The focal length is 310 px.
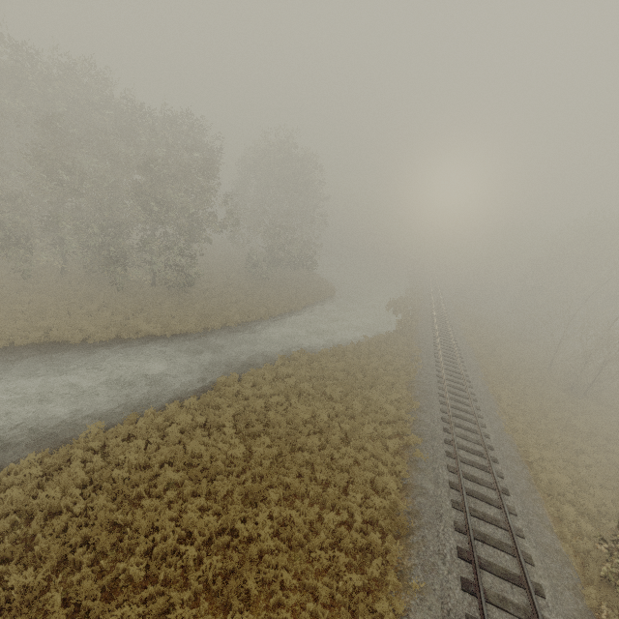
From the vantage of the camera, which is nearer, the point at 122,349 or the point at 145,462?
the point at 145,462

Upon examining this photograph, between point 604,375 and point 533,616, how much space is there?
2282 centimetres

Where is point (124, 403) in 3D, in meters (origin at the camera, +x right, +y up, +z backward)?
(-8.54, -4.35, -14.27)

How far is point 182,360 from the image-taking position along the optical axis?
18844mm

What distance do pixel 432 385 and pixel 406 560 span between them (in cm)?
1302

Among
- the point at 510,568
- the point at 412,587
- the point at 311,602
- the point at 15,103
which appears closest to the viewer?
the point at 311,602

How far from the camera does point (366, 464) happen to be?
13.3 meters

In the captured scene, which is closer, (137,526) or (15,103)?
(137,526)

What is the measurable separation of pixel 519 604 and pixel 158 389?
16021mm

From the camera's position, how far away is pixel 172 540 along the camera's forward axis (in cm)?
905

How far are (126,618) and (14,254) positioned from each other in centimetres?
2351

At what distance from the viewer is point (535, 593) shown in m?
9.28

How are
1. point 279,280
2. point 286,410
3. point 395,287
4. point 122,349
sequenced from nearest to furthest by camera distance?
point 286,410, point 122,349, point 279,280, point 395,287

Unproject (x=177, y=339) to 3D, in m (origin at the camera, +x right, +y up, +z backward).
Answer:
(-8.96, -2.07, -21.00)

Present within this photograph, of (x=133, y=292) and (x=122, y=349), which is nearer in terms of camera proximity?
(x=122, y=349)

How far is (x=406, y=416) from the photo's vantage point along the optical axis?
16938 mm

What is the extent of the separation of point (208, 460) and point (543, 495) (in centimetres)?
1498
